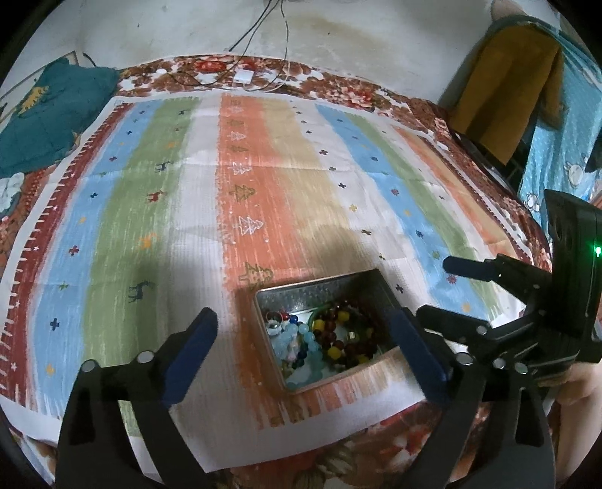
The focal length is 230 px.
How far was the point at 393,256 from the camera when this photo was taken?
35.0cm

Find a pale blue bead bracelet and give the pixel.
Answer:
[301, 335]

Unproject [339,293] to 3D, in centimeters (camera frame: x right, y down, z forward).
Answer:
(3.9, 5.1, 25.8)

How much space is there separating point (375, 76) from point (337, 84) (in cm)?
30.5

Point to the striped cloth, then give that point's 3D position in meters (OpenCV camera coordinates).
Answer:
[263, 188], at (-0.068, -0.100, 0.370)

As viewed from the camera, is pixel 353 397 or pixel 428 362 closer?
pixel 428 362

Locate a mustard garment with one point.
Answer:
(504, 90)

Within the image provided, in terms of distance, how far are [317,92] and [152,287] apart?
0.891m

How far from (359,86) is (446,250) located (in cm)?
92.4

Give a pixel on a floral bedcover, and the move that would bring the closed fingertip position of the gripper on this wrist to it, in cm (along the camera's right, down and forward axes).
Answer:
(339, 444), offset (3.6, 17.0, 4.5)

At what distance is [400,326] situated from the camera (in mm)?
100

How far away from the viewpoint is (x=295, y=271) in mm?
293

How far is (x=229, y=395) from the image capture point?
0.591 feet

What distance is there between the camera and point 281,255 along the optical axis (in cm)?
30.1

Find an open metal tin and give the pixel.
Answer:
(324, 280)

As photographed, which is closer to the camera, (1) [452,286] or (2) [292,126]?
(1) [452,286]

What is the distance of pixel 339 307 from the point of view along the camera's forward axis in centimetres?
26.6

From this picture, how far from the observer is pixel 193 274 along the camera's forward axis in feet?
0.810

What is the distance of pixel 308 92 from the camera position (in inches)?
29.49

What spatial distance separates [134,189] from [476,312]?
2.084 feet

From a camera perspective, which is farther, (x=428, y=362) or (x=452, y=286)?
(x=452, y=286)

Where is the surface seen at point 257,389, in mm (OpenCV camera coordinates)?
(-47, 137, 193)
